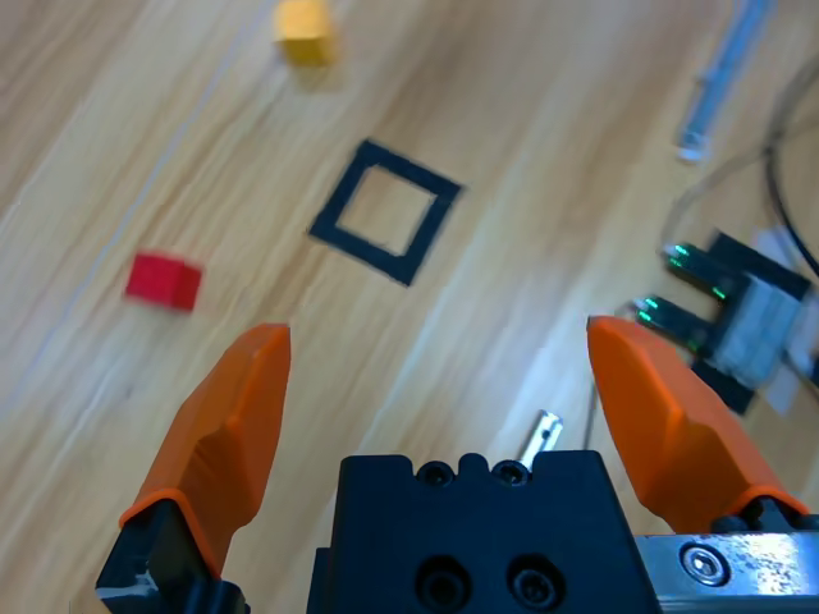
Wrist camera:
| the tape square grasp width | 0.099 m |
| the tape square depth from viewpoint | 0.437 m |
